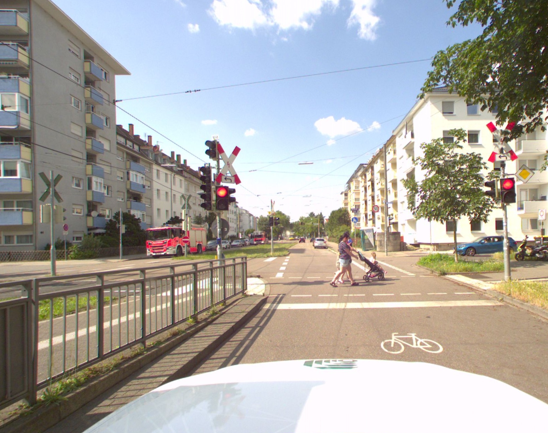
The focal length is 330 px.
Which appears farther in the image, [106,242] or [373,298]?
[106,242]

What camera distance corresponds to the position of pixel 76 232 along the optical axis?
37221 millimetres

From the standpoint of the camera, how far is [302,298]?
7824mm

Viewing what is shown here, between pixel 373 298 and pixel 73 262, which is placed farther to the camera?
pixel 73 262

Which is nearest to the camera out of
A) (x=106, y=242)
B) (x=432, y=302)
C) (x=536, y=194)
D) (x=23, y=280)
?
(x=23, y=280)

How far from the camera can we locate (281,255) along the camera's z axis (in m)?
26.5

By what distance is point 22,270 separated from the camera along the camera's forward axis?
958 inches

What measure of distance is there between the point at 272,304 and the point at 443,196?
31.8 feet

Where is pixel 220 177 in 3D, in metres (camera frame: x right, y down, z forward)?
(-1.56, -1.19, 10.80)

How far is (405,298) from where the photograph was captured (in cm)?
725

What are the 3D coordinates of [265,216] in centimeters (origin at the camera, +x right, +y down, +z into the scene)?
(-44, 1, 2759)

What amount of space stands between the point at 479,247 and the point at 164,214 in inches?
2010

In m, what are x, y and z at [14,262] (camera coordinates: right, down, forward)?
(-20.82, 3.86, 30.86)

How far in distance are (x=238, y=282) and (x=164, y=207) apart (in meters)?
55.5

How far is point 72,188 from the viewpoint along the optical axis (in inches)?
1463

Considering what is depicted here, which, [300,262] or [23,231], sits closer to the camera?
[300,262]

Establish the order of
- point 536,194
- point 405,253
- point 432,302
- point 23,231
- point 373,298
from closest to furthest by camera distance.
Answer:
point 432,302, point 373,298, point 405,253, point 536,194, point 23,231

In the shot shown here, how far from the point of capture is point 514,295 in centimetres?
634

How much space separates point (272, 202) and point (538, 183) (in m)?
24.7

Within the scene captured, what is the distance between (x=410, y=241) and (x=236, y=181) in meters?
29.2

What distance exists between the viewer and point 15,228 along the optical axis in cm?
3237

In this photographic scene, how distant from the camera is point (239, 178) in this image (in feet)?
36.5

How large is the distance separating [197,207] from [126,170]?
96.2 ft
